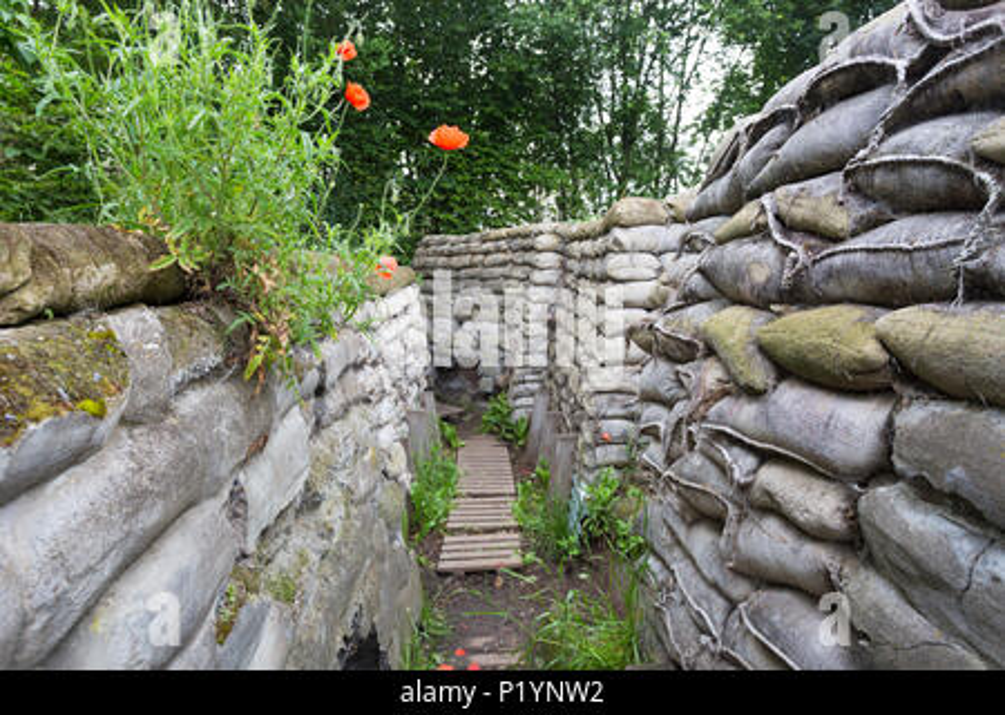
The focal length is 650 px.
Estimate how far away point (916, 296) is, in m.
1.596
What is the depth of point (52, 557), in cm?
118.7
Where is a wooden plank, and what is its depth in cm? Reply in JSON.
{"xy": [479, 566], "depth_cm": 375.0}
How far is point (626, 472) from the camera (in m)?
4.280
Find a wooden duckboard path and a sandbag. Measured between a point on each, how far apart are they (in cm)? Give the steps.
Wooden duckboard path: pixel (483, 512), depth ≈ 446.8 cm
Sandbag: pixel (814, 427), depth ≈ 172.1 cm
Gap across the image ≈ 129.3 cm
Depth gap = 446.8 − 172.1 = 274.7 cm
Straight-line distance = √(gap across the image² + depth gap²) = √(129.3² + 274.7²) = 303.6 cm
